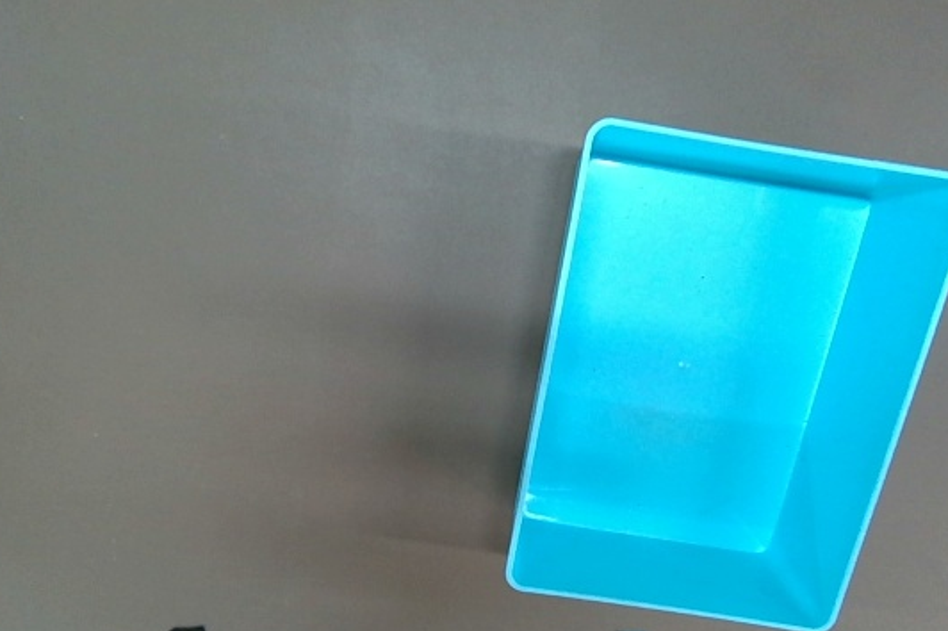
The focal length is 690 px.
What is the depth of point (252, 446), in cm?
57.6
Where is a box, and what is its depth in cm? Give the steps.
Position in the image: (886, 378)
Opposite edges: (548, 347), (906, 413)
Apparent span = √((906 − 548)² + (413 − 347)²) = 364 px
Physical span ≈ 24.8 cm
Depth = focal length × physical span / apparent span = 690 × 24.8 / 364 = 47.0 cm
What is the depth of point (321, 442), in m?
0.573
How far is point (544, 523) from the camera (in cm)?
58.3
